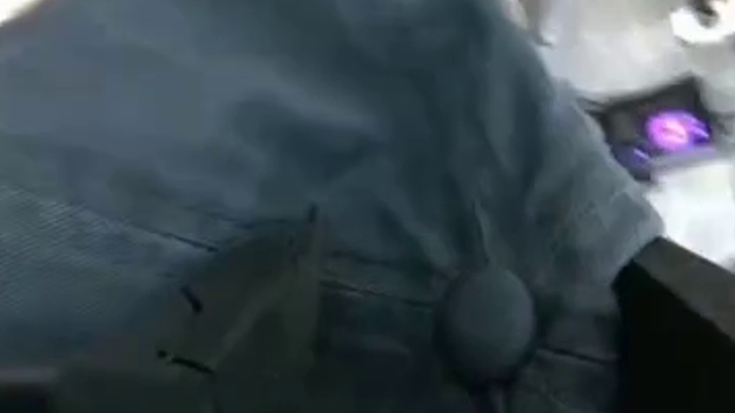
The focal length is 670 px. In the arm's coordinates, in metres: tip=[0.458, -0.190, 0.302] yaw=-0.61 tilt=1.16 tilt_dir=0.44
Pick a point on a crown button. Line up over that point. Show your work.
Crown button: at (490, 316)
Spot straight below the gripper: (437, 226)
Offset right in the picture ≈ -0.011 m (measured parallel to the ground, though from here the point appears right of the landing spot)
Offset up in the picture ≈ -0.020 m
Picture right, in the arm's axes = (cos(yaw), sin(yaw)) = (cos(-0.61), sin(-0.61)) = (0.820, -0.573)
Picture up, in the arm's axes = (-sin(yaw), cos(yaw)) = (0.573, 0.820)
Move = offset right · picture right + offset up · picture up = -0.011 · (0.820, -0.573) + (-0.020) · (0.573, 0.820) = (-0.020, -0.010) m
Goal = tip + move = (0.458, -0.190) + (-0.020, -0.010) = (0.438, -0.200) m
Length of the move = √((-0.020)² + (-0.010)²) = 0.022 m
Lined up already (within 0.02 m)? 0.022 ≥ 0.02, so no
